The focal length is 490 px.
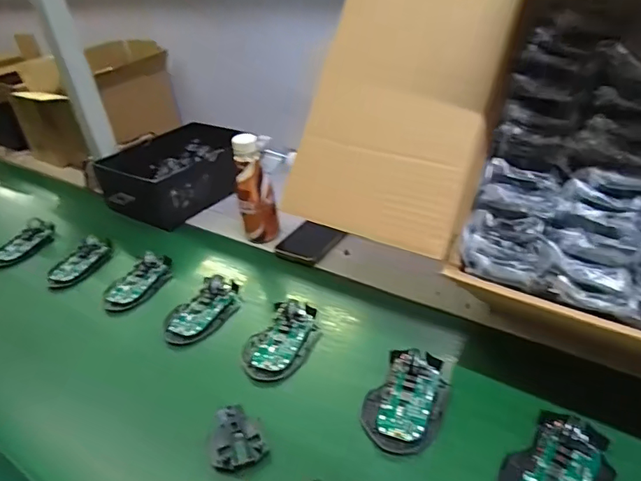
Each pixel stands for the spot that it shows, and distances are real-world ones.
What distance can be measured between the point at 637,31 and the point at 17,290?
0.805 m

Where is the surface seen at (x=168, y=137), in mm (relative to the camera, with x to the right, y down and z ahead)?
(-295, -201, 949)

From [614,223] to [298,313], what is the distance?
1.114ft

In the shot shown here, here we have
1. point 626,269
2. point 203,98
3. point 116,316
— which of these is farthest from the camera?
point 203,98

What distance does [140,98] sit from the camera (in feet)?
3.420

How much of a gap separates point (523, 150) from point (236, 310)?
386mm

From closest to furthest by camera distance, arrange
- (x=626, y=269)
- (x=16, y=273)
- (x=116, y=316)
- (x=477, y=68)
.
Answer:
(x=626, y=269)
(x=477, y=68)
(x=116, y=316)
(x=16, y=273)

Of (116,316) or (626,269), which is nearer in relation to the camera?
(626,269)

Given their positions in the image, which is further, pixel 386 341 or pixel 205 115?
pixel 205 115

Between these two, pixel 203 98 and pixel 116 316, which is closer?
pixel 116 316

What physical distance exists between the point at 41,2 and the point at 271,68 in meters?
0.462

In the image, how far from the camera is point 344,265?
70.4 cm

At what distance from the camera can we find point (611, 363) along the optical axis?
19.65 inches

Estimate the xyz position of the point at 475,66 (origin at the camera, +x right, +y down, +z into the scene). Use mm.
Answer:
(145, -162, 455)

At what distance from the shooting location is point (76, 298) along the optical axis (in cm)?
69.7

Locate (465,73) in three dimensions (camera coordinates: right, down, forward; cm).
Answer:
(13.7, -15.7, 45.8)

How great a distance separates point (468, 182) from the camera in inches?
18.14

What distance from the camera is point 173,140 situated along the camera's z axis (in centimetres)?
95.6

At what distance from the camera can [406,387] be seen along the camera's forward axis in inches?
19.38

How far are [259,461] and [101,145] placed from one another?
66.9 centimetres

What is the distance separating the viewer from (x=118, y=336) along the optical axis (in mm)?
622

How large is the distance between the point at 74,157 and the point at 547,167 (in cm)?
95.4

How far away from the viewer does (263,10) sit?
100.7 cm
